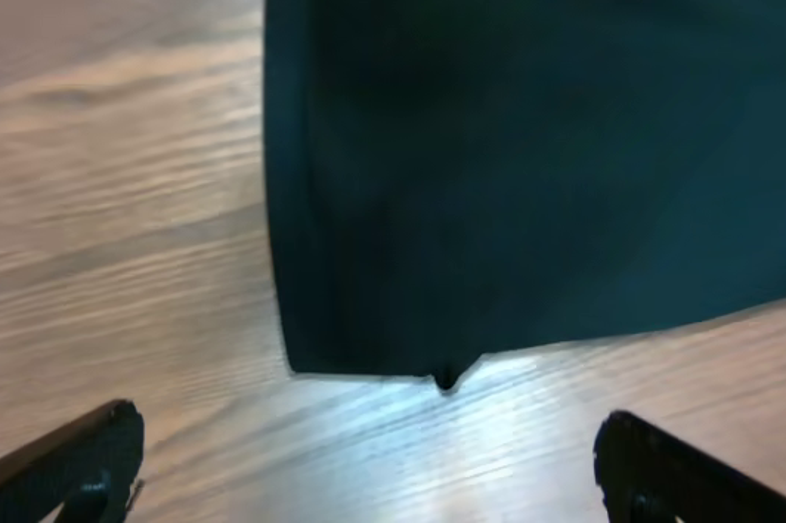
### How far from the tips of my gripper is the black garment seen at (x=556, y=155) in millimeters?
The separation between the fingertips and the black garment seen at (x=556, y=155) measures 145 millimeters.

